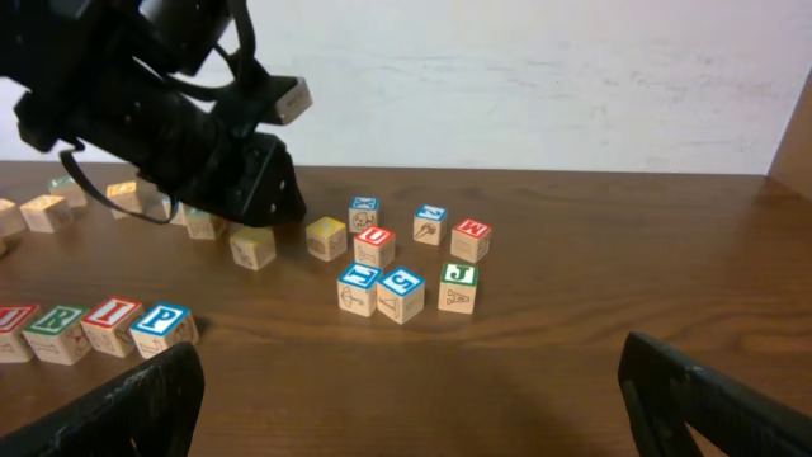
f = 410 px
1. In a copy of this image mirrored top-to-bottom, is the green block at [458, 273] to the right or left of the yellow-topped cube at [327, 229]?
Right
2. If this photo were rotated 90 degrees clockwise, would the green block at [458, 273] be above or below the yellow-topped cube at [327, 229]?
Below
